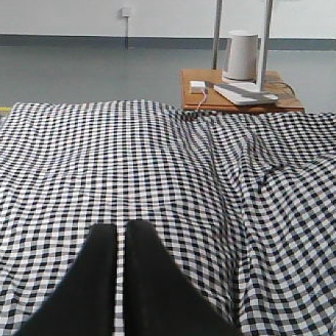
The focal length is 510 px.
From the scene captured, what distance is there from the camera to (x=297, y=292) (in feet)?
2.547

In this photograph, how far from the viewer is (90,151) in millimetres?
1144

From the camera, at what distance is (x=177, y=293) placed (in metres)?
0.096

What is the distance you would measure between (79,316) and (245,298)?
73.4 centimetres

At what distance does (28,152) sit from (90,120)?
19.0 centimetres

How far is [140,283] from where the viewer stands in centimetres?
9.9

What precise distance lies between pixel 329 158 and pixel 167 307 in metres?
0.924

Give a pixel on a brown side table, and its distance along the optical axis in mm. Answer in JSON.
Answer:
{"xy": [202, 100], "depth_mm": 1740}

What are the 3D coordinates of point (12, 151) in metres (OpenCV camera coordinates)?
(-0.381, -0.041, 1.226)

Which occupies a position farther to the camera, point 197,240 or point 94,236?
point 197,240

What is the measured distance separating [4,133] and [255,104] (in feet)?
2.758

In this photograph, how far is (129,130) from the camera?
1220 millimetres

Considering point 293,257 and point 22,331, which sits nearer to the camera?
point 22,331

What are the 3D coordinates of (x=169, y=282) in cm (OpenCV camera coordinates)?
(0.0, 2.2, 10.0)

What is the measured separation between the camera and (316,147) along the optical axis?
4.338 feet

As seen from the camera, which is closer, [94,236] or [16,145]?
[94,236]

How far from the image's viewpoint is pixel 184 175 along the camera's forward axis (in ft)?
3.335

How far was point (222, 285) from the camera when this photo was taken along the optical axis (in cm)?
77.7
